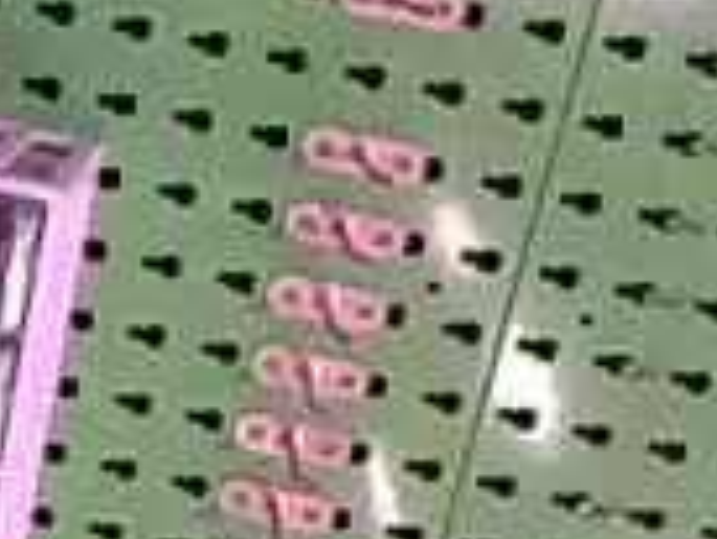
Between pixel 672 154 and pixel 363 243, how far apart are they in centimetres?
19.5

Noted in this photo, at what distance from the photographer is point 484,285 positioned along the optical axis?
29.98 inches

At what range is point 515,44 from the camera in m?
0.72

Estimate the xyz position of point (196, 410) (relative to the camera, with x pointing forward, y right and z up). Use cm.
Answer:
(80.7, -11.6, -10.0)

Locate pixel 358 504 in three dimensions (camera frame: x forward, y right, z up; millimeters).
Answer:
(799, -4, -158)

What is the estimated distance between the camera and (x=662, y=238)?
2.502 ft

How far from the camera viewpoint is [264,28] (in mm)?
702

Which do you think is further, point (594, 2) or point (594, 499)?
point (594, 499)

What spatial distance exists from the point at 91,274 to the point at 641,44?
1.235 ft

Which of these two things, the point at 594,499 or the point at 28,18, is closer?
the point at 28,18

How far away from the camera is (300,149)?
28.56 inches

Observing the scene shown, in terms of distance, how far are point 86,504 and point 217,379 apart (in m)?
0.13

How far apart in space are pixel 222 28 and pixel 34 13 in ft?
0.40

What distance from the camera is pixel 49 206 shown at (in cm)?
57.3

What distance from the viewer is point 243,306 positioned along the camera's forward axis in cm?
75.2

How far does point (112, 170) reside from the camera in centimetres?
73.5

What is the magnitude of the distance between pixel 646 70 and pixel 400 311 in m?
0.22

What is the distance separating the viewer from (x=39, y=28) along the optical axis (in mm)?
687

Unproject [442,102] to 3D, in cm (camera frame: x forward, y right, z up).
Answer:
(73.0, 5.0, 10.6)

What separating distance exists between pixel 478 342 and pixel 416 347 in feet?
0.13
